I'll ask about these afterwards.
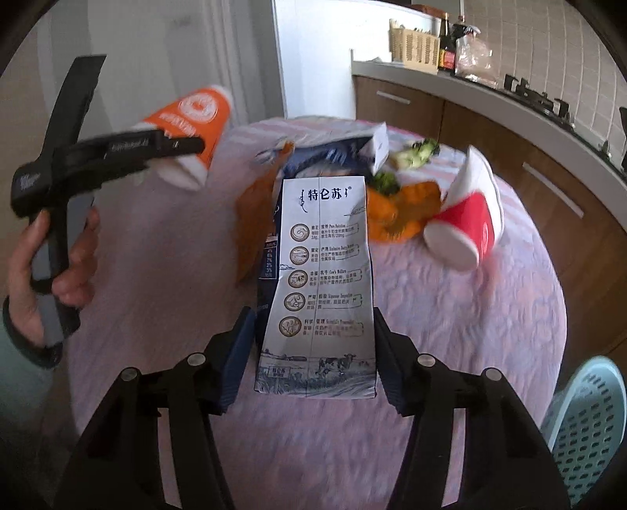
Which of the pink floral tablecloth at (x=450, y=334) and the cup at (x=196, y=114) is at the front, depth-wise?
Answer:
the pink floral tablecloth
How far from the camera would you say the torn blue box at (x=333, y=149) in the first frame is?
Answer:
approx. 20.4 centimeters
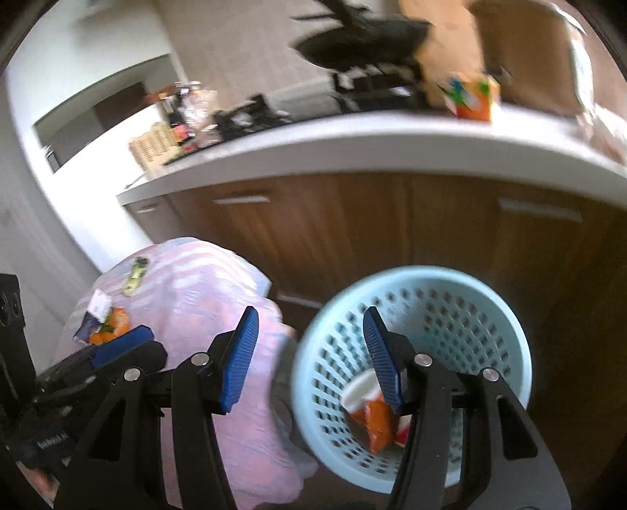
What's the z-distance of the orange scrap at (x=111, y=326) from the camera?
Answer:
approx. 25.8 centimeters
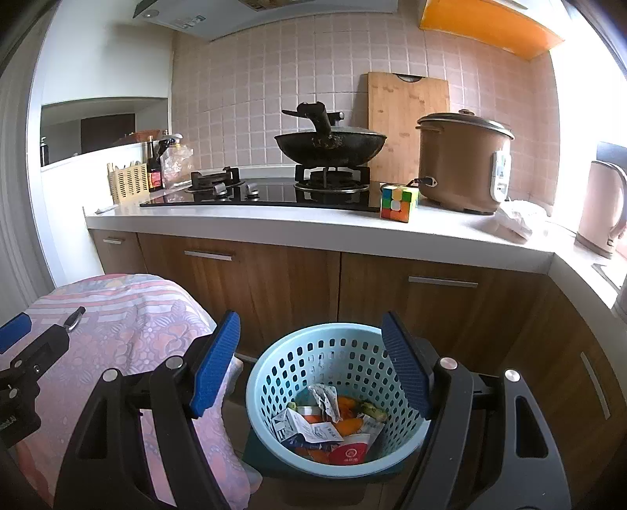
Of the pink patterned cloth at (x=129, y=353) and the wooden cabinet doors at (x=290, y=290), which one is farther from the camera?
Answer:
the wooden cabinet doors
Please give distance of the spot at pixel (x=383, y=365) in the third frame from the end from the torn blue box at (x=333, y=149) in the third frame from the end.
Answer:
approx. 18.2 centimeters
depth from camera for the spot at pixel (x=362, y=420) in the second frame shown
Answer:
approx. 29.1 centimeters
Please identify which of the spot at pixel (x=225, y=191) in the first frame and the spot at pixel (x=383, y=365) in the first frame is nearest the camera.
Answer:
the spot at pixel (x=383, y=365) in the first frame
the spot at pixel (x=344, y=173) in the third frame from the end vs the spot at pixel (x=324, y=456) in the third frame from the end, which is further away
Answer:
the spot at pixel (x=344, y=173) in the third frame from the end
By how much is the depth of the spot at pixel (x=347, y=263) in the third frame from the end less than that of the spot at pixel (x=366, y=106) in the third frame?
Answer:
65.8 centimeters
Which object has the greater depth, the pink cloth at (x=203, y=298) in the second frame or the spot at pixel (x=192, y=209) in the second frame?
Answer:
the spot at pixel (x=192, y=209) in the second frame
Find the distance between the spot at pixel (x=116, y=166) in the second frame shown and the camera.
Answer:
approx. 67.1 centimeters
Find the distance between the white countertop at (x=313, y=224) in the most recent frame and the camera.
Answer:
approx. 41.0 centimeters
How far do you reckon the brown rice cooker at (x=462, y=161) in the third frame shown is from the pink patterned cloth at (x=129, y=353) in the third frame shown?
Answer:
approx. 73.6 centimeters
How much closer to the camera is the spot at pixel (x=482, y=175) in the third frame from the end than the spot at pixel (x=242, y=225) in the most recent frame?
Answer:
30.6 centimeters
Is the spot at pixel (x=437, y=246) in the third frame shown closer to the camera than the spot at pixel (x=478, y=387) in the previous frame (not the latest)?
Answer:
no
